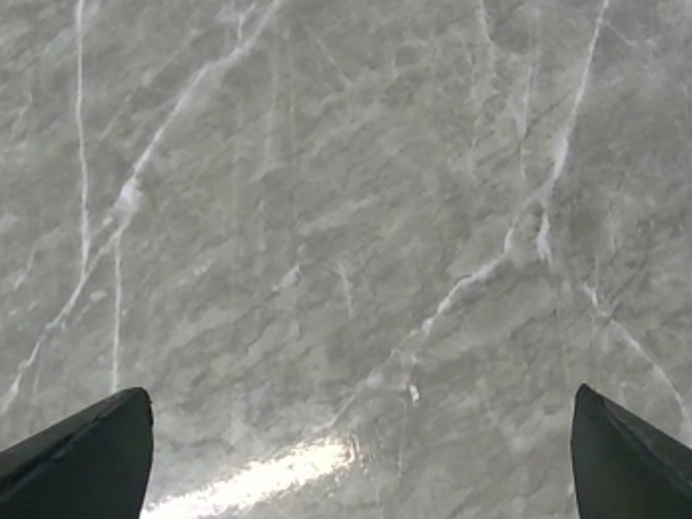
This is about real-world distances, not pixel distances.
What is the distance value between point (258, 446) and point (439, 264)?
121 mm

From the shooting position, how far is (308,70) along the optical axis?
41.0 cm

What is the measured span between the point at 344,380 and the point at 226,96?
6.43 inches

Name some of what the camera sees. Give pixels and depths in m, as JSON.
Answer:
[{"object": "worktop", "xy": [389, 138], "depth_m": 0.388}]

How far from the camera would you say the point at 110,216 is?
0.422 meters

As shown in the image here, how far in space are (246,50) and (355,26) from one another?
60mm

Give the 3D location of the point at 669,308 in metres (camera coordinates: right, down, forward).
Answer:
(0.140, 0.021, 0.332)

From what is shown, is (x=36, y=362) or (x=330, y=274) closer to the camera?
(x=330, y=274)

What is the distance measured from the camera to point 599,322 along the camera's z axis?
33.9 centimetres

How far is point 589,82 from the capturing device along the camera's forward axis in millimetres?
368

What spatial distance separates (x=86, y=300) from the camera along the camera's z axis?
413 mm

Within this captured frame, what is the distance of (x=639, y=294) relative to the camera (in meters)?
0.337

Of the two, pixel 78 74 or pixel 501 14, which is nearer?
pixel 501 14

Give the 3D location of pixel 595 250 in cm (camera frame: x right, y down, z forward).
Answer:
(11.2, -0.4, 34.7)

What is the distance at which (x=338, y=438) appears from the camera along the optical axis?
35.8 centimetres

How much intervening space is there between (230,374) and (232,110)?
137 millimetres

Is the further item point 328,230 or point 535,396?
point 328,230

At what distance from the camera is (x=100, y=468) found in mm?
122
